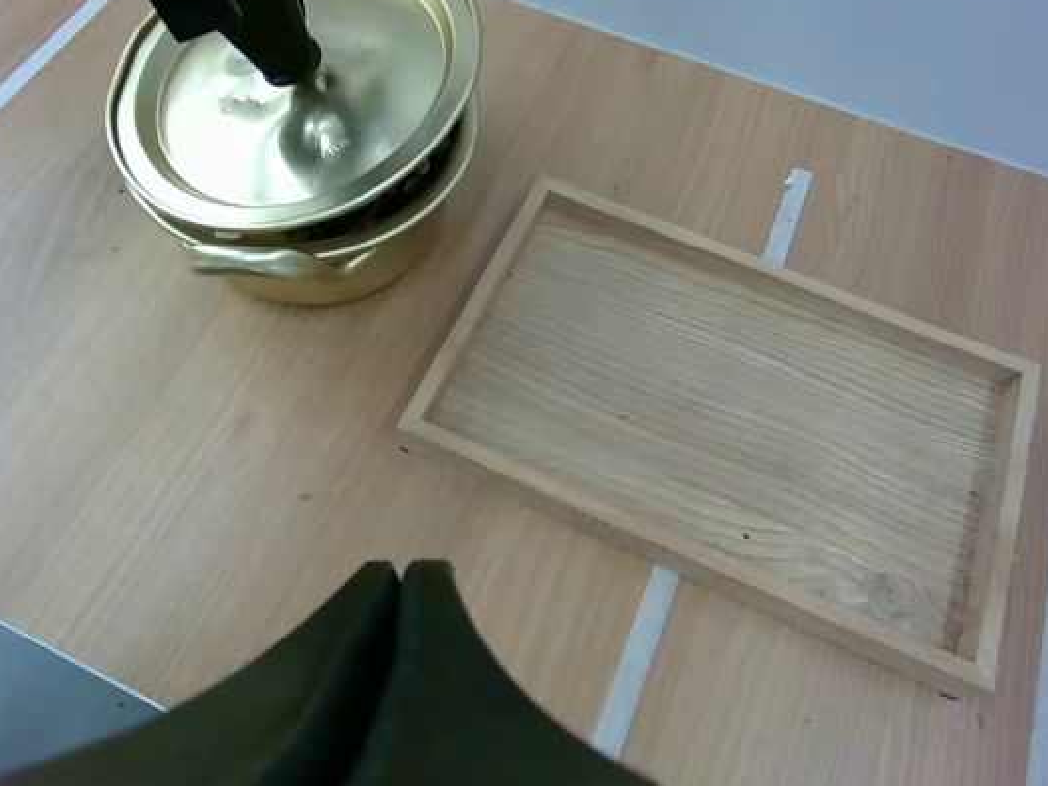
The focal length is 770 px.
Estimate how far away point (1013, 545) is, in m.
0.321
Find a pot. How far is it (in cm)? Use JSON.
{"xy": [310, 258], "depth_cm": 31.4}
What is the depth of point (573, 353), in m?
0.373
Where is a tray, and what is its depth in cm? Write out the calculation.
Location: (726, 402)
Edges: (472, 291), (1013, 539)
Apparent size = √((1013 - 472)² + (539 - 291)²) = 595 px
True size ≈ 26.0 cm
Depth = focal length × true size / apparent size = 770 × 26.0 / 595 = 33.6 cm
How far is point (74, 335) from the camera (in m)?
0.379
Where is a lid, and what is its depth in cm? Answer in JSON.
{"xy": [359, 56], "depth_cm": 34.6}
